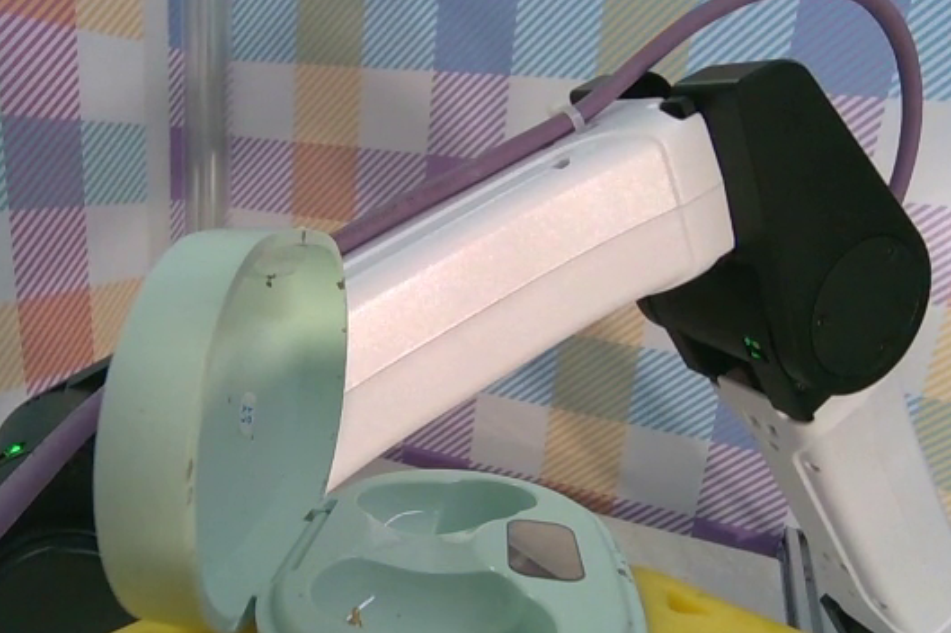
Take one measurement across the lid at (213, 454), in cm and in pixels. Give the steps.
Actual size ≈ 3.4 cm
Edges: (185, 624), (250, 232)
Size in pixels = sqrt((250 - 185)^2 + (624 - 232)^2) = 397 px
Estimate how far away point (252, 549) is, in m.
0.074
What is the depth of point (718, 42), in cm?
66.6
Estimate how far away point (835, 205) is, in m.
0.216
